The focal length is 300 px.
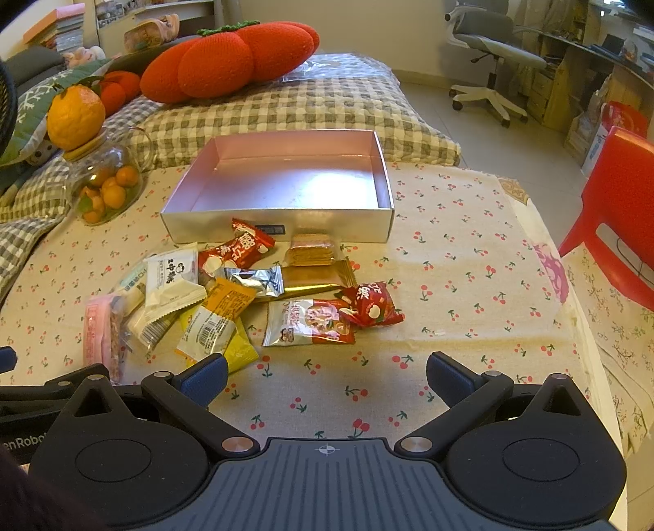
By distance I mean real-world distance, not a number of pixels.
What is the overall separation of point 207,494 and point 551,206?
53.76 inches

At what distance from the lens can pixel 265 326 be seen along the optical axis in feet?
0.85

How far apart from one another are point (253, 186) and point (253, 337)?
0.753 ft

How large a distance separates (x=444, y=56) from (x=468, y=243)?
214.4cm

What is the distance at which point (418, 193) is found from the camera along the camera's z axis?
38.5cm

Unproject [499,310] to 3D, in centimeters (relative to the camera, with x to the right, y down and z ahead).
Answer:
(16.9, 2.9, 26.7)

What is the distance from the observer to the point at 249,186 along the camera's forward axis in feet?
1.30

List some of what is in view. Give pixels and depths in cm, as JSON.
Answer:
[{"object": "cherry-print tablecloth", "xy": [470, 253], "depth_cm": 31.6}, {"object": "red packet", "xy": [235, 251], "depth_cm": 28.2}, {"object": "empty silver box", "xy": [286, 227], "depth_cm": 30.8}]

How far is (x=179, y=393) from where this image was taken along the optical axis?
0.07 metres

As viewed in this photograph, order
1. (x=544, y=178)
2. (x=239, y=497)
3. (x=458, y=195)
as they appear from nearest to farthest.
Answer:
1. (x=239, y=497)
2. (x=458, y=195)
3. (x=544, y=178)

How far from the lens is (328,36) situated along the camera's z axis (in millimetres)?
1640

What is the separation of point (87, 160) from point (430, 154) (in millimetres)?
534

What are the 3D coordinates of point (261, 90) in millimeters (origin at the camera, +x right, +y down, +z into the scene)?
(-125, -358, 478)

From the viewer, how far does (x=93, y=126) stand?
292mm

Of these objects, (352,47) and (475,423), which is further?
(352,47)

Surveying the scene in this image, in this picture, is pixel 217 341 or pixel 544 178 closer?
pixel 217 341

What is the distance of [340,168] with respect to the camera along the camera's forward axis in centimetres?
41.7

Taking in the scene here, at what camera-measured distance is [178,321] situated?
26.5 cm
